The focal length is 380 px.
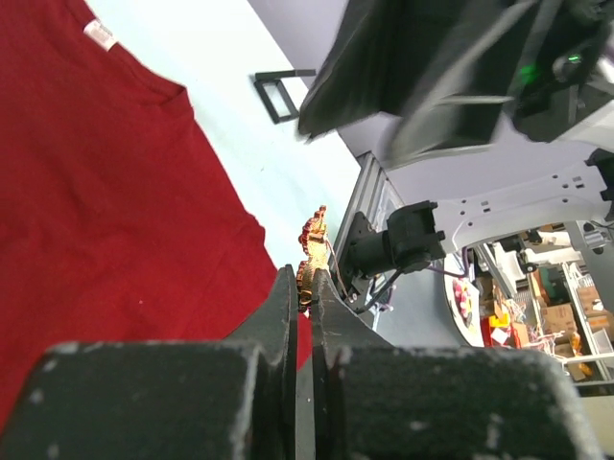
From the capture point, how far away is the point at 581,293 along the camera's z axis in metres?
4.003

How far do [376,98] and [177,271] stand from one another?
24.0cm

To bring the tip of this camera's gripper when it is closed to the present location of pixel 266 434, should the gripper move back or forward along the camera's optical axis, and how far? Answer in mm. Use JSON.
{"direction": "back", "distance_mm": 100}

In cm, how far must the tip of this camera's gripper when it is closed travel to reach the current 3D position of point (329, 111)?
7.8

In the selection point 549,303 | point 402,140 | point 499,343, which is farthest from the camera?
point 549,303

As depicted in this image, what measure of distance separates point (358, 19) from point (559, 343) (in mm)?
4785

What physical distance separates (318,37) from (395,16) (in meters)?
0.574

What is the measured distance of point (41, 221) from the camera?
0.268 m

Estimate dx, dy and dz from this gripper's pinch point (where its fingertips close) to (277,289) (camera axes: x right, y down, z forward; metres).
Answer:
(-0.008, 0.000, -0.030)

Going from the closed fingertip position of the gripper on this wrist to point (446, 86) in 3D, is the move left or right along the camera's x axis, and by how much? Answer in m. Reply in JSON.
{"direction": "right", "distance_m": 0.059}

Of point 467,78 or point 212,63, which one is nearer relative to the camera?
point 467,78

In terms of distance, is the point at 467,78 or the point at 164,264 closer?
the point at 467,78

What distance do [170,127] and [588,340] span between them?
15.594ft

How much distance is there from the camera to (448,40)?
15.2 cm

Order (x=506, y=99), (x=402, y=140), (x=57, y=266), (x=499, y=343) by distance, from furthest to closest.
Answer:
(x=499, y=343) → (x=57, y=266) → (x=506, y=99) → (x=402, y=140)

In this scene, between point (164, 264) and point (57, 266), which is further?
point (164, 264)

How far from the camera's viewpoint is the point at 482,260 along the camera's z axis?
58.03 inches

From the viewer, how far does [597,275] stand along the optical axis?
1.018m

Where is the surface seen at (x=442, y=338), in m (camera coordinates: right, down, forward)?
(0.287, 0.229, 0.808)

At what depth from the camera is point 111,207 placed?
31.5cm

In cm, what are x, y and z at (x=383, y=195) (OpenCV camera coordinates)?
(15.8, -8.2, 81.1)

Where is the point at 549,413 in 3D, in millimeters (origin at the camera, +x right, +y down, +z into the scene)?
(20, 15, 31)

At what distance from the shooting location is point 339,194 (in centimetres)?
66.4

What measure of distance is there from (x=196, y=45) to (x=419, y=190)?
549 millimetres

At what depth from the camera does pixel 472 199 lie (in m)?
0.498

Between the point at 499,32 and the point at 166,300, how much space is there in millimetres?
302

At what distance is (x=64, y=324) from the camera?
0.852ft
